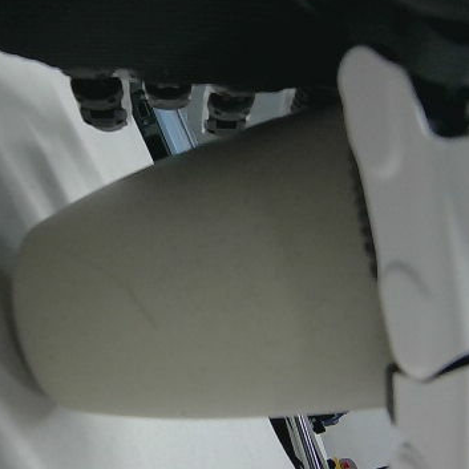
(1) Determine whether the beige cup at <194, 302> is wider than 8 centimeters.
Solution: No
